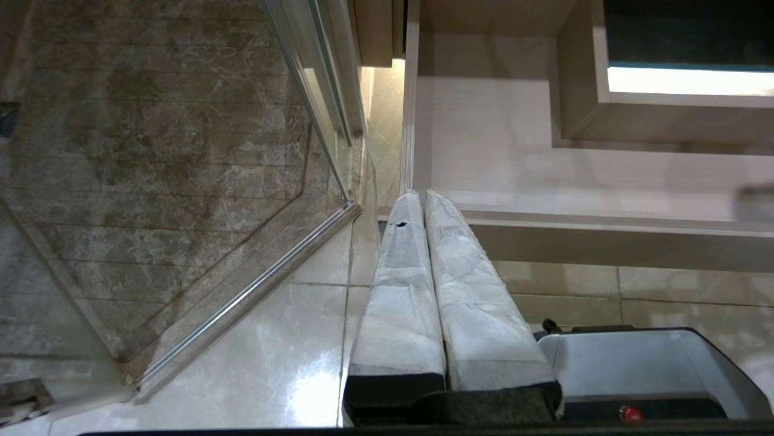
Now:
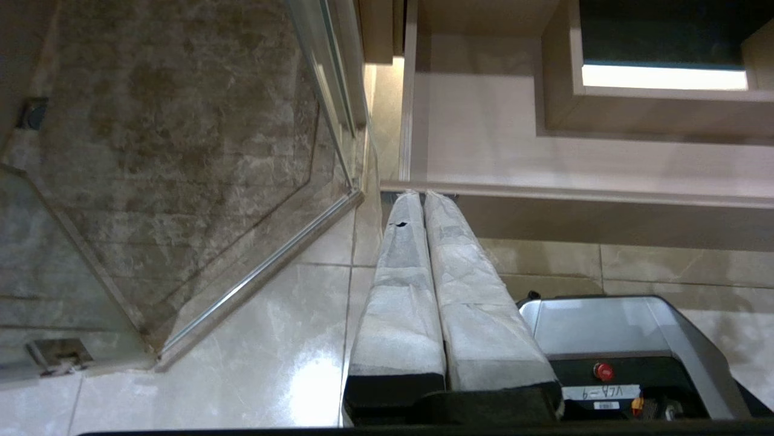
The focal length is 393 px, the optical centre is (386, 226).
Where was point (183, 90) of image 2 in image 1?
[166, 94]
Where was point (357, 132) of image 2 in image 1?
[353, 139]
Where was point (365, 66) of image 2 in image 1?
[361, 69]
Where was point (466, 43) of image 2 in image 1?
[473, 44]
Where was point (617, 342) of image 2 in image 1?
[645, 380]
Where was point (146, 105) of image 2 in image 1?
[126, 111]
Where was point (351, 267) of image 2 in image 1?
[347, 287]
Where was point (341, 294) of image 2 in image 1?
[337, 316]
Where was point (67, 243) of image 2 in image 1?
[39, 261]
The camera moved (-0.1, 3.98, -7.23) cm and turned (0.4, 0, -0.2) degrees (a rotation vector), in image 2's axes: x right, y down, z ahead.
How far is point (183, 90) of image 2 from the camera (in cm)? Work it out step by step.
In image 1: (166, 94)
Lens distortion: small
Without the rotation = (166, 94) rotated by (-0.4, 0, 0.2) degrees = (167, 96)
Shift in x = 167 - 183 = -16 px
Pixels from centre = 167 - 386 = -219 px
Depth = (focal length * move right - pixels from centre * move ahead) / shift = (393 * (-0.1) - (-219) * (-7.23)) / (-16) = (-39.3 - 1583.37) / (-16) = -1622.67 / (-16) = 101.4 cm
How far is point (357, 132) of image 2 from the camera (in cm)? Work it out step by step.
In image 1: (353, 139)
Lens distortion: small
Without the rotation = (353, 139) rotated by (-0.4, 0, 0.2) degrees = (353, 142)
Shift in y = 142 - 132 = 10 px
Pixels from centre = 142 - 226 = -84 px
Depth = (focal length * move down - pixels from centre * move ahead) / shift = (393 * 3.98 - (-84) * (-7.23)) / 10 = (1564.14 - 607.32) / 10 = 956.82 / 10 = 95.7 cm
